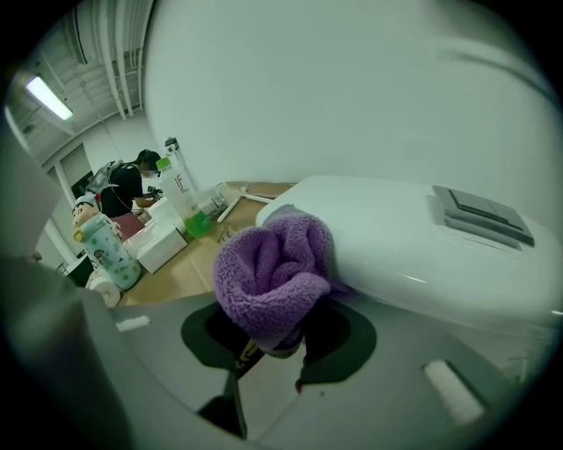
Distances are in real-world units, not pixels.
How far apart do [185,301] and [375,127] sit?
33.3 centimetres

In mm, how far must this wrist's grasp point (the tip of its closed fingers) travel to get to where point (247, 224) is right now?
186

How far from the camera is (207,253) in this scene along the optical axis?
0.731 feet

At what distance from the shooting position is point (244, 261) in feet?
0.230

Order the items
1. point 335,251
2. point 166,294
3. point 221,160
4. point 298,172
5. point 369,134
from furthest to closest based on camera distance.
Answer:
point 221,160
point 298,172
point 369,134
point 166,294
point 335,251

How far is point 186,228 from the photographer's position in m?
0.271

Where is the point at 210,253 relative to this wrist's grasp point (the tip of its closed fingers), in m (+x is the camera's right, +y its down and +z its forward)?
(-0.123, 0.007, 0.114)

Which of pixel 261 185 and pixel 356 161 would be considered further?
pixel 261 185

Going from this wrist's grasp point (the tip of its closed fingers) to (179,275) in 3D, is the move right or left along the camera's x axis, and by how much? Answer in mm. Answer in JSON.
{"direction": "left", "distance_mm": 174}

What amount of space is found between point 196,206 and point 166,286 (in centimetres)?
17.7

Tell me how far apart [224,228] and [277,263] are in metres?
0.238

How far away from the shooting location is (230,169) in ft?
1.914

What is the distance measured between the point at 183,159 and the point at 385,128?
4.846 feet

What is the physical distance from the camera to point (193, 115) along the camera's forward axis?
0.523m

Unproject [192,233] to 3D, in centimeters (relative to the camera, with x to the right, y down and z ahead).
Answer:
(-21.0, 3.0, 27.4)

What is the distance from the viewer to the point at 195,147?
0.710 m

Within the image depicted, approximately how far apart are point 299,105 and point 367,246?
1.067ft

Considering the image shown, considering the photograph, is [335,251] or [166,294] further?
[166,294]

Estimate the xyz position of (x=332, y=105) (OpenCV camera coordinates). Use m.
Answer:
(0.097, -0.229, 0.205)

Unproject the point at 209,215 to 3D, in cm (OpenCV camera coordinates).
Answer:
(-19.8, -1.3, 33.5)

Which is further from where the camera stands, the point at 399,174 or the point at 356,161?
the point at 356,161

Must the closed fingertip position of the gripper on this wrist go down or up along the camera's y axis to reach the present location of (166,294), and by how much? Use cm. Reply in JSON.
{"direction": "down", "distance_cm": 6.8}

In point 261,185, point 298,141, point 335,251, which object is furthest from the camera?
point 261,185

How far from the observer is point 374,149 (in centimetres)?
20.9

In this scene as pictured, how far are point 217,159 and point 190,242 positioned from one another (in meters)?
0.509

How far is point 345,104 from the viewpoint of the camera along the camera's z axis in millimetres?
190

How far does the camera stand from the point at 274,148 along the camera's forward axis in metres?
0.361
